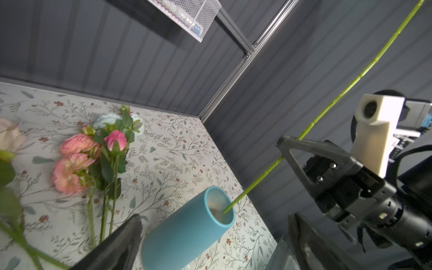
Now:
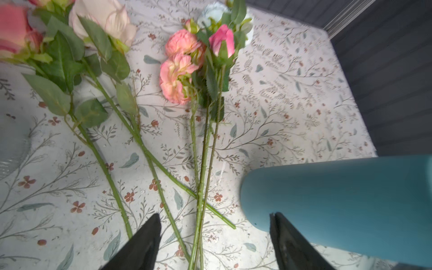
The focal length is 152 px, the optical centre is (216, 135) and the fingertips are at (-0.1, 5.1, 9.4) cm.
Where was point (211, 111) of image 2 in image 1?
[108, 192]
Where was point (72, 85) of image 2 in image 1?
out of view
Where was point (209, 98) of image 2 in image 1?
[105, 182]
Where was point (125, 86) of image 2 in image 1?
[8, 190]
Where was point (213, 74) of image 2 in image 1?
[108, 164]
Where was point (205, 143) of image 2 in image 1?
[103, 221]
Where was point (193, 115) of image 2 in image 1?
[90, 199]
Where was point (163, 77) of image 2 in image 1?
[57, 174]
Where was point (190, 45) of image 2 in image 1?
[86, 145]
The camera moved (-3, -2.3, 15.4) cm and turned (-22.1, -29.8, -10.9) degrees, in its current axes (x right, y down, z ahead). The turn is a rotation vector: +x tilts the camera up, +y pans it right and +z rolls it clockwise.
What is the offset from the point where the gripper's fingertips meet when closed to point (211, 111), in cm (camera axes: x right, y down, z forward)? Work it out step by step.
In image 1: (108, 192)
Lens distortion: small
Corrected for the turn = (108, 192) rotated by (22.1, 29.8, 10.9) degrees = (202, 116)
Disparity in x = 202 - 211 = -9 px, too small to triangulate
Estimated depth ≈ 25.5 cm
Right of the camera ≈ -0.8 cm
Down from the camera ≈ -3.7 cm
Offset = (right, down, depth) - fingertips = (-0.8, -3.7, 25.5) - (-0.1, 5.1, 9.4) = (-0.7, -8.8, 16.1) cm
Between the fingers? no
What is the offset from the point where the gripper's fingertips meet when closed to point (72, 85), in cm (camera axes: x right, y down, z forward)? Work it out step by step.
In image 1: out of view, so can't triangulate
Estimated depth ≈ 20.6 cm
Right of the camera ≈ -19.6 cm
Down from the camera ≈ -6.3 cm
Offset = (right, down, depth) - fingertips = (-19.6, -6.3, 20.6) - (-0.1, 5.1, 9.4) = (-19.5, -11.4, 11.2) cm
Between the fingers? no
